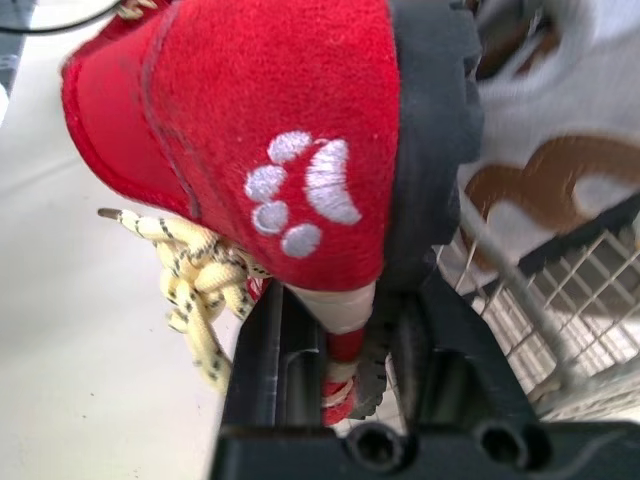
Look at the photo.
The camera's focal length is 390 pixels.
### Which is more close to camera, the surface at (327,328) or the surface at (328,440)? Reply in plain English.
When the surface at (327,328) and the surface at (328,440) are compared by distance to the camera, the closer is the surface at (328,440).

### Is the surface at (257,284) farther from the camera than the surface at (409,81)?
yes

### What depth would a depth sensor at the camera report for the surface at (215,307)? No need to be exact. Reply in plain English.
The depth of the surface at (215,307) is 0.09 m.

